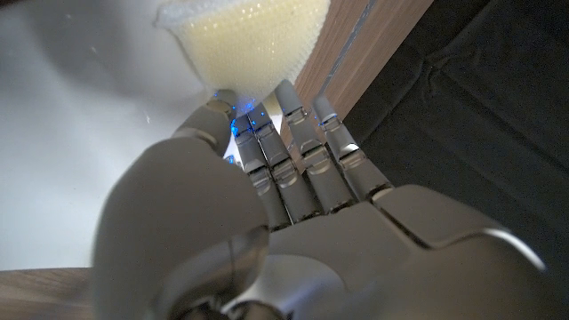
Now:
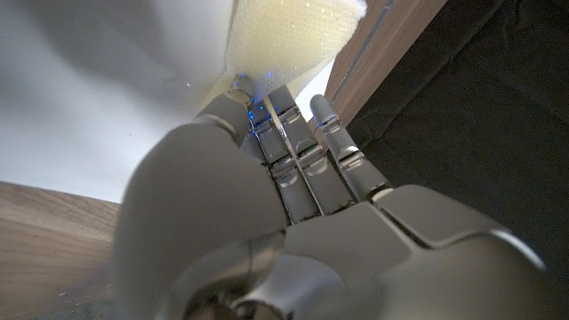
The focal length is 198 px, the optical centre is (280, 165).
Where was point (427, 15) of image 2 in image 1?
[365, 85]
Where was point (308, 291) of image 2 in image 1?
moved
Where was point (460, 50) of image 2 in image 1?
[392, 112]
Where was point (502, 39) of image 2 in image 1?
[420, 108]
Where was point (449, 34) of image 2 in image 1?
[384, 100]
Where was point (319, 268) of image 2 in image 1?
moved
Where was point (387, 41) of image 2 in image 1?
[334, 104]
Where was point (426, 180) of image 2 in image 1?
hidden
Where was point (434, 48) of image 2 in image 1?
[374, 109]
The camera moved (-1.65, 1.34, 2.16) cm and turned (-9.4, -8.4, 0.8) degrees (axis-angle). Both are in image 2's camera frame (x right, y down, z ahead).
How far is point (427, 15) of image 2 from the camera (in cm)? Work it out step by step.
Match in image 1: (365, 85)
Lens distortion: small, but non-square pixels can throw off triangulation
Estimated depth ≈ 35.3 cm
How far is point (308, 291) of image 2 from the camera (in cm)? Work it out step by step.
Match in image 1: it moved, so can't triangulate
Estimated depth ≈ 5.3 cm
